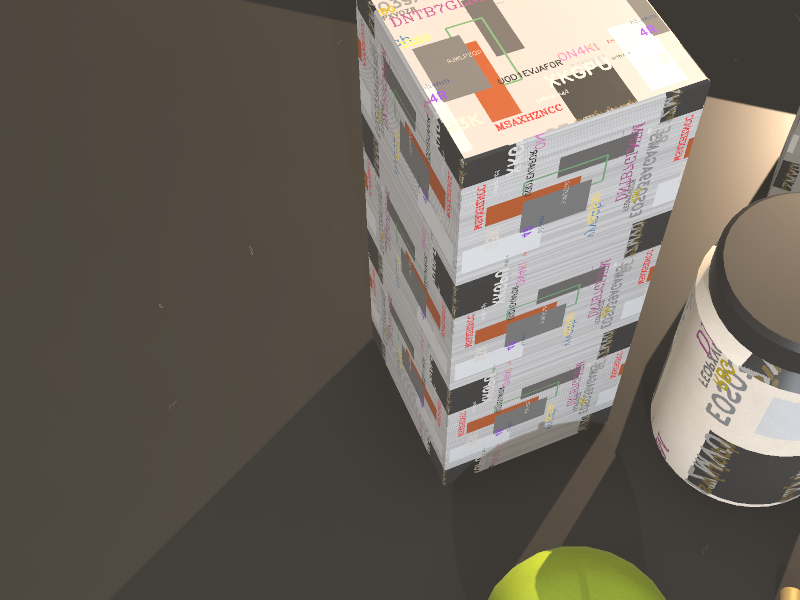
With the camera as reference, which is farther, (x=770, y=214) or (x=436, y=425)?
(x=436, y=425)

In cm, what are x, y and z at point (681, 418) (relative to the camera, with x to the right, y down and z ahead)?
(10.2, 4.3, 42.1)

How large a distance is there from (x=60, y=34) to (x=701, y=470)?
381 millimetres

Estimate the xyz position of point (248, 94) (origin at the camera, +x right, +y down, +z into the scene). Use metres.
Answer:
(-0.074, -0.100, 0.565)

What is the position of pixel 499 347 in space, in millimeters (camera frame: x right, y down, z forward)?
(32, 15, 376)

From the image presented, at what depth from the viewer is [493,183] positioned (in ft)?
0.99

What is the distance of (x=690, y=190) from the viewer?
0.53m

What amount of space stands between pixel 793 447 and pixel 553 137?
0.544 feet

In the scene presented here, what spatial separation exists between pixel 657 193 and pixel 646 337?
6.22 inches

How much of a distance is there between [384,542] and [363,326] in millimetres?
97

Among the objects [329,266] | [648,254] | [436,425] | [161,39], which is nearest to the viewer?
[648,254]

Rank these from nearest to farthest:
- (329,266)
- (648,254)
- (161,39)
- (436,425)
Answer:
(648,254)
(436,425)
(329,266)
(161,39)

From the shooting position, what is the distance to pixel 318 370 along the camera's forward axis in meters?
0.48

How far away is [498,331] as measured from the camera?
36.7cm

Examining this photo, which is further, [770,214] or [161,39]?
[161,39]

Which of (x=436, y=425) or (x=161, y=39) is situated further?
(x=161, y=39)

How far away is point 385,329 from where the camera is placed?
0.46 m

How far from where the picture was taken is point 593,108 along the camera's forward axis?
298 mm

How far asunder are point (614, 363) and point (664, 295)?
88mm

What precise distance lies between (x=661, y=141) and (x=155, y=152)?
295 mm

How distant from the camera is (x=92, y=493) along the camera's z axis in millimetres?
449

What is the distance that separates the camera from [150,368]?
1.575 feet

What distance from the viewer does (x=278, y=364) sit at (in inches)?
18.92
